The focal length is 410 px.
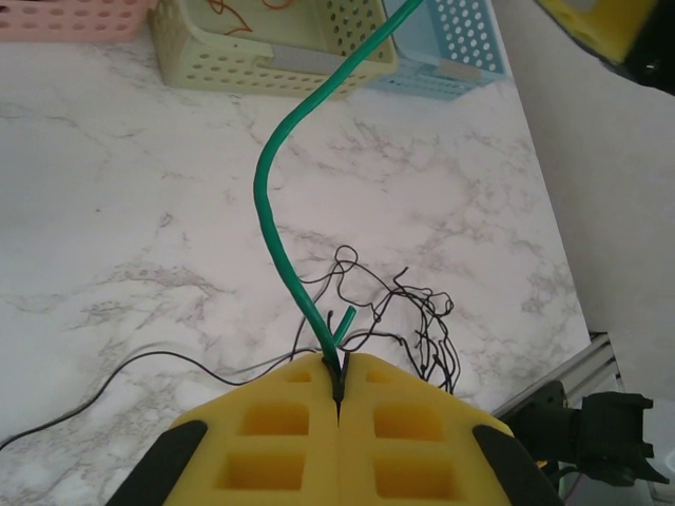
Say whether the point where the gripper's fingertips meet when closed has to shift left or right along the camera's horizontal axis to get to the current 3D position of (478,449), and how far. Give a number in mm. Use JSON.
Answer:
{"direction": "right", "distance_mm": 19}

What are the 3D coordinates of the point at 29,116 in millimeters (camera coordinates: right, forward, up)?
(-210, 279, 93)

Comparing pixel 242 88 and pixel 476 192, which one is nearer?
pixel 242 88

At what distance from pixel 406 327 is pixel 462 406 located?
0.382m

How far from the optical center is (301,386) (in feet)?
0.249

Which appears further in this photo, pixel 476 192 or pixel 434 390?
pixel 476 192

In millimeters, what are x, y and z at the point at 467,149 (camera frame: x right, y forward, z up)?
(190, 589, 148)

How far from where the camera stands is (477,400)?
0.486 m

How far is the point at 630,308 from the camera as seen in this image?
27.46 inches

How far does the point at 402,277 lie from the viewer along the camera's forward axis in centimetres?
45.7

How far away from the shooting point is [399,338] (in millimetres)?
430

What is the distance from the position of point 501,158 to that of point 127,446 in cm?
60.8

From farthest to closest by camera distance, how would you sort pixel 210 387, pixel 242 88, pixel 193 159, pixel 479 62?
pixel 479 62 → pixel 242 88 → pixel 193 159 → pixel 210 387

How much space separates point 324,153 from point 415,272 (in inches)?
6.60

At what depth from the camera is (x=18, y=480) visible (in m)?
0.238

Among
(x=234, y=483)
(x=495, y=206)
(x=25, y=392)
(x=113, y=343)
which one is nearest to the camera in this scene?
(x=234, y=483)

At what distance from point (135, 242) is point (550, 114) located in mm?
748

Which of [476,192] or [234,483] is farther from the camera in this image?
[476,192]

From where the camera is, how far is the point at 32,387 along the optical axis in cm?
25.0

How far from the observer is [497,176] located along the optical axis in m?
0.622

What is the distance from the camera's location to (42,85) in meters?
0.288

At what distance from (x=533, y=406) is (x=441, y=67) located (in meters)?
0.427

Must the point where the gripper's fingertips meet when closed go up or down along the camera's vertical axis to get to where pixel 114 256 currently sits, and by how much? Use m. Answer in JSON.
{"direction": "up", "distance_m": 0.027}

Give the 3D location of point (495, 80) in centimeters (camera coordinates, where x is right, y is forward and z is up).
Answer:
(20.1, 51.5, 21.6)

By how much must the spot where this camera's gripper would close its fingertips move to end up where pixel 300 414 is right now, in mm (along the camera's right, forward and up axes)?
(-7, -25, 2)

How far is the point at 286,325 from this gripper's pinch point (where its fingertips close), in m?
0.271
